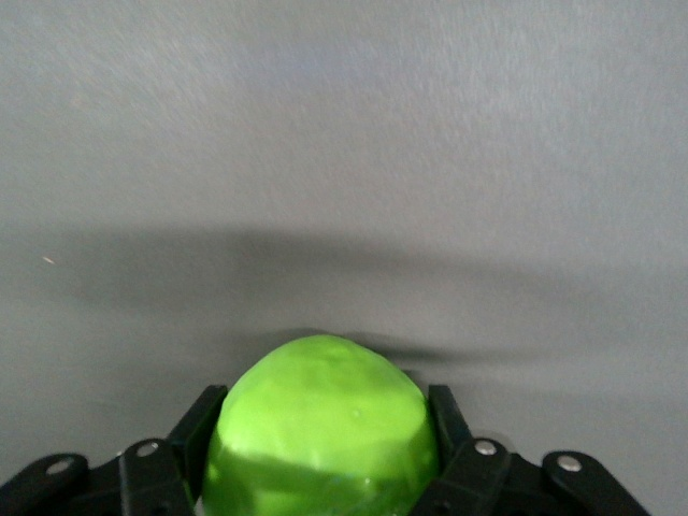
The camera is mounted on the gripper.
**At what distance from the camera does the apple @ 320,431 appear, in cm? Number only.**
10.9

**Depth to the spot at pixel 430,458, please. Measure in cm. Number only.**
11.7

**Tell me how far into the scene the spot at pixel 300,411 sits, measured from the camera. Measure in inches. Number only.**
4.4

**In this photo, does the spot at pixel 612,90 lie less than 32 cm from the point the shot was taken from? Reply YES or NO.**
YES

